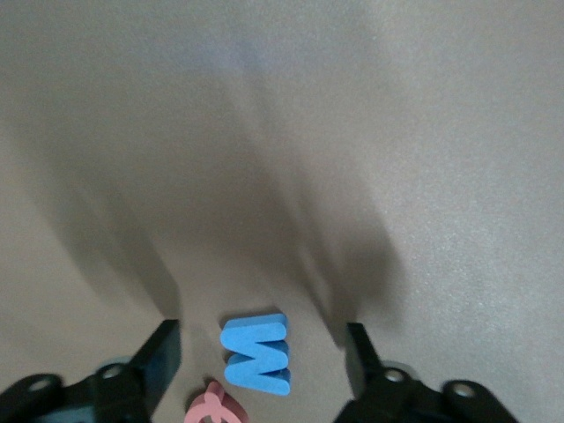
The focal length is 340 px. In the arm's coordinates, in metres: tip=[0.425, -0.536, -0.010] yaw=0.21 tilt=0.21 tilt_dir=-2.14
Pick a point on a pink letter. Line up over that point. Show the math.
Pink letter: pixel (211, 409)
Going straight down, the gripper lands at: (263, 344)
Offset right in the picture ~ -0.025 m
Offset up in the picture ~ -0.031 m
Picture right, in the arm's axes = (cos(yaw), sin(yaw)) = (cos(0.21), sin(0.21)) = (0.978, 0.208)
Picture up, in the arm's axes = (-sin(yaw), cos(yaw)) = (-0.208, 0.978)
Move = offset right * picture right + offset up * picture up = -0.025 * (0.978, 0.208) + (-0.031) * (-0.208, 0.978) = (-0.018, -0.036) m
New position = tip + move = (0.425, -0.536) + (-0.018, -0.036) = (0.407, -0.572) m
Distance to move = sqrt((-0.018)**2 + (-0.036)**2) = 0.040 m
Already lined up (within 0.02 m)? 0.040 >= 0.02, so no
